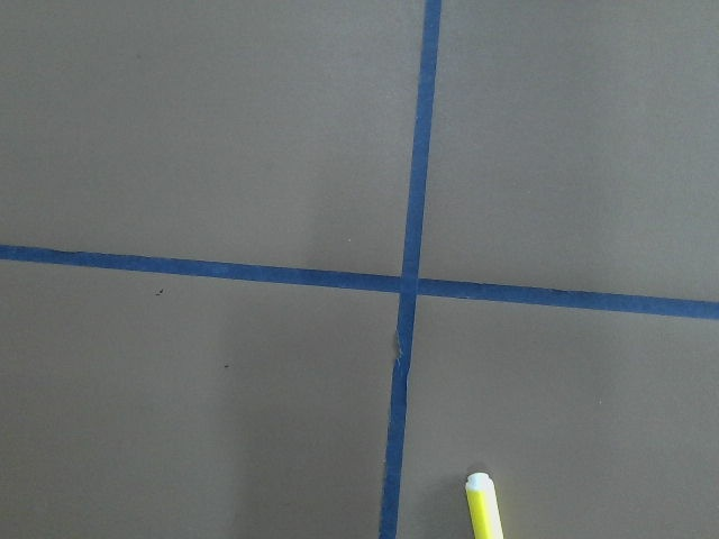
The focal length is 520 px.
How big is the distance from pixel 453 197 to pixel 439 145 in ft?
0.111

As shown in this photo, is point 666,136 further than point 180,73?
No

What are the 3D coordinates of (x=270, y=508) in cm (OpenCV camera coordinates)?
(-5.5, 14.6, 31.6)

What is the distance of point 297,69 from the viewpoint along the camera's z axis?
0.337 m

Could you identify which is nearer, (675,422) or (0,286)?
(675,422)

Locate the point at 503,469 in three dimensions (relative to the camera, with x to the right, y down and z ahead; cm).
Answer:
(8.3, 11.8, 30.3)

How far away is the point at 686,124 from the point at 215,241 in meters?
0.296

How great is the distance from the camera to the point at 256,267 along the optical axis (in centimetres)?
32.9

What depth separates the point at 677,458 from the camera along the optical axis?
11.55 inches

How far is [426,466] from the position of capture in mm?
308

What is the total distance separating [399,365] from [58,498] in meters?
0.234

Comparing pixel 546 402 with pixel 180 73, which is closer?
pixel 546 402

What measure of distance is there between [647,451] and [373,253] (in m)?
0.195

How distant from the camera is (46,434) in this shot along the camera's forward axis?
0.335 meters

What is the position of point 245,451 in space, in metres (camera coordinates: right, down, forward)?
(-0.071, 0.114, 0.320)

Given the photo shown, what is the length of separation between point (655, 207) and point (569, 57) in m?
0.105

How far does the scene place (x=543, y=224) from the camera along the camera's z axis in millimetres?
312

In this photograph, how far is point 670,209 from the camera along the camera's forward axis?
12.00 inches

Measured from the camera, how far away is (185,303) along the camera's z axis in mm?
332

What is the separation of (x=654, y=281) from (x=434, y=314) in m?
0.129

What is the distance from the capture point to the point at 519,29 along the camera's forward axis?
0.323 metres
